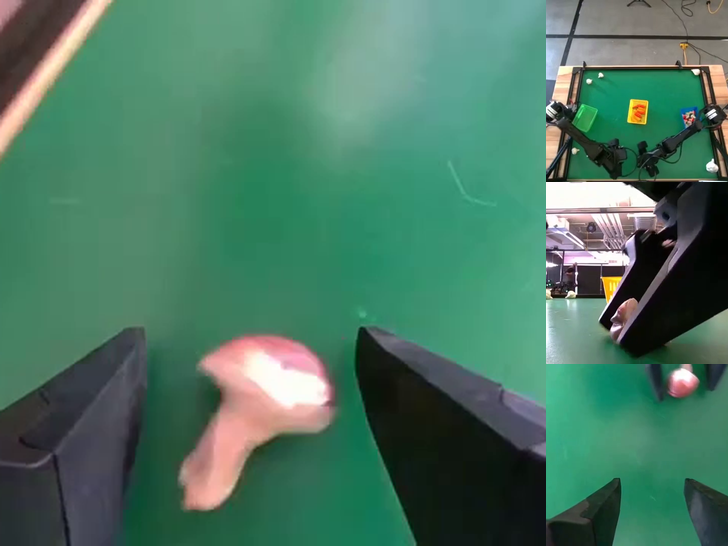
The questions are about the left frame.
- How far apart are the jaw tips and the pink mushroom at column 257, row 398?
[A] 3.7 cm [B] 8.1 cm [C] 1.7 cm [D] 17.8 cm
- [C] 1.7 cm
